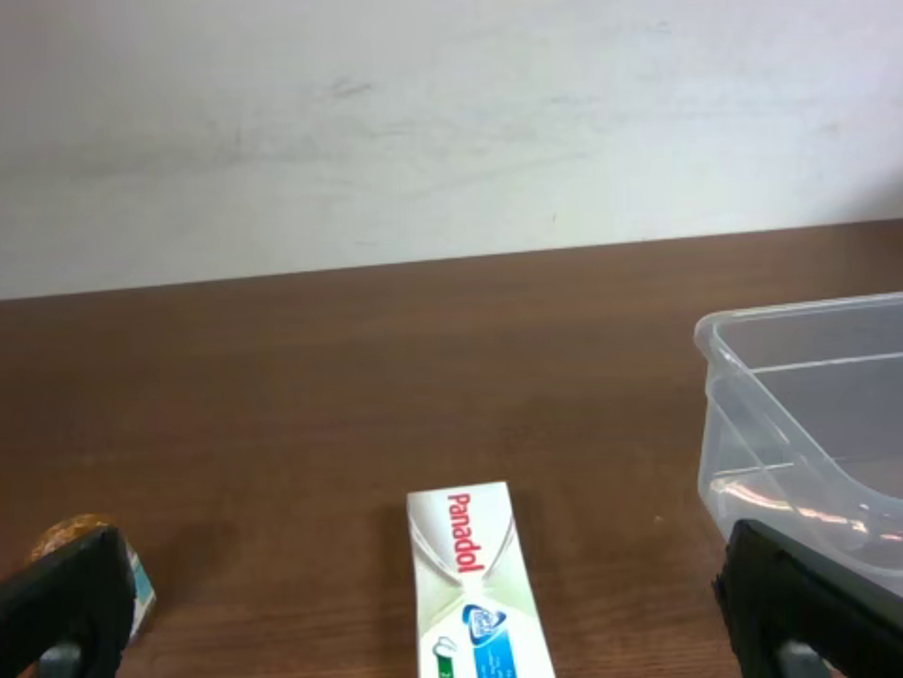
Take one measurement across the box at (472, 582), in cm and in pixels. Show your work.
Physical size ~ 4.6 cm
Edges: (417, 586), (527, 579)
Size in pixels = sqrt((527 - 417)**2 + (586 - 579)**2) = 110 px
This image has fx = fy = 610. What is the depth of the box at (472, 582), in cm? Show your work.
Distance = focal length * physical size / size in pixels = 610 * 4.6 / 110 = 25.5 cm
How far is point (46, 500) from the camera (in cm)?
35.4
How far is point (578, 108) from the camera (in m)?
0.556
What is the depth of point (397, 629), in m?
0.269
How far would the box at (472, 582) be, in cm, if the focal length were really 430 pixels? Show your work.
Distance = focal length * physical size / size in pixels = 430 * 4.6 / 110 = 18.0 cm
